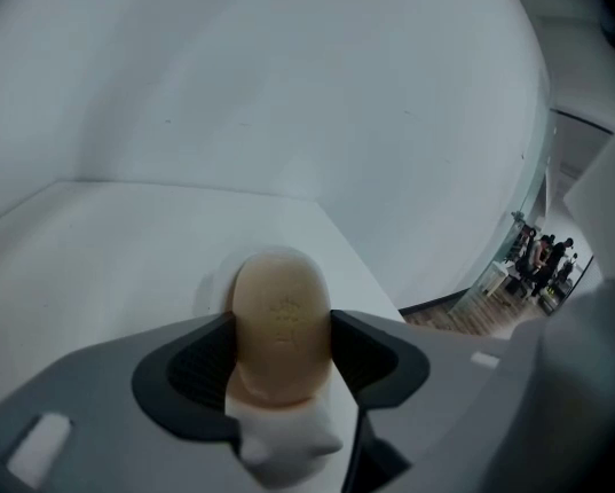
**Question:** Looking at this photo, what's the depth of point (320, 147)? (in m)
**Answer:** 0.41 m

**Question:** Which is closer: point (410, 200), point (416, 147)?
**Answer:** point (416, 147)

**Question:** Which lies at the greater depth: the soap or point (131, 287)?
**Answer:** point (131, 287)

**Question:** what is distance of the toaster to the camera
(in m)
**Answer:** I'd need a view that shows the toaster, and this one doesn't.

